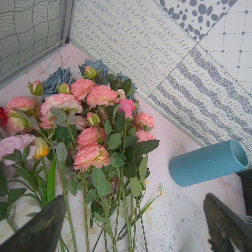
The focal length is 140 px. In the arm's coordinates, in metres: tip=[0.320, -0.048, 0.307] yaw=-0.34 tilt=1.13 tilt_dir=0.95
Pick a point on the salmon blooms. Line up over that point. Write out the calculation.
Salmon blooms: pixel (91, 129)
Spot straight below the gripper: (66, 216)
Error right in the picture: about 0.001 m
Error up in the picture: about 0.158 m
Picture right, in the arm's axes = (cos(yaw), sin(yaw)) = (cos(-0.34), sin(-0.34)) = (0.943, -0.333)
Picture up, in the arm's axes = (-sin(yaw), cos(yaw)) = (0.333, 0.943)
Move = error right * picture right + error up * picture up = 0.001 * (0.943, -0.333) + 0.158 * (0.333, 0.943) = (0.054, 0.149) m
Goal = tip + move = (0.320, -0.048) + (0.054, 0.149) = (0.374, 0.101) m
Distance to move = sqrt(0.054^2 + 0.149^2) = 0.158 m
Lined up before the move (within 0.02 m)? 0.158 >= 0.02, so no
